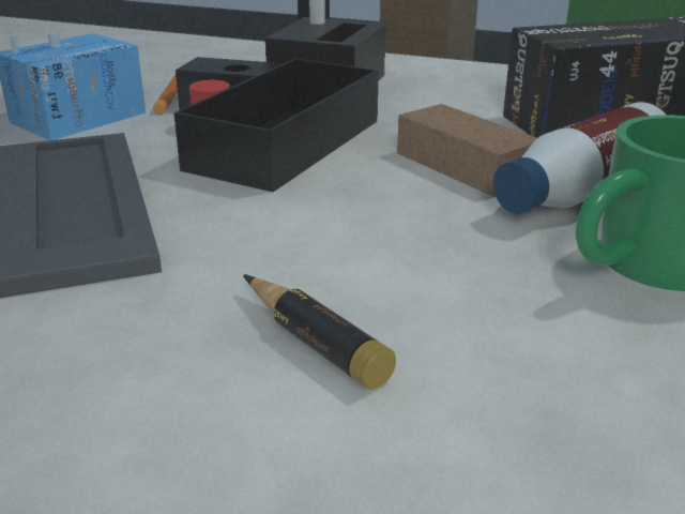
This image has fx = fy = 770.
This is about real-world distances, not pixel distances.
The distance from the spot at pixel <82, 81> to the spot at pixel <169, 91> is 0.086 m.
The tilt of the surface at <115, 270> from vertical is 0°.
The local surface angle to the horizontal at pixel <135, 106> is 90°.
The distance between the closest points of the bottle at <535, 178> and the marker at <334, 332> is 0.149 m.
